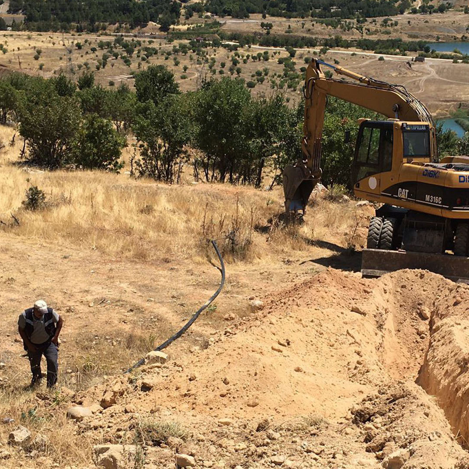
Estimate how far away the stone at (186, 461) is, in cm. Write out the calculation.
Edge pixels: (175, 460), (196, 461)
Physical span ≈ 22.0 cm
Span in the image = sqrt((196 - 175)^2 + (461 - 460)^2) = 21 px
Focal length ≈ 740 px
Distance from the camera = focal length * physical span / span in the image = 740 * 22.0 / 21 = 775.2 cm
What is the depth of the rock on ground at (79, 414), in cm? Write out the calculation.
Edge pixels: (66, 413), (92, 413)
Physical span ≈ 31.9 cm
Span in the image = 92 - 66 = 26 px
Distance from the camera = focal length * physical span / span in the image = 740 * 31.9 / 26 = 907.9 cm
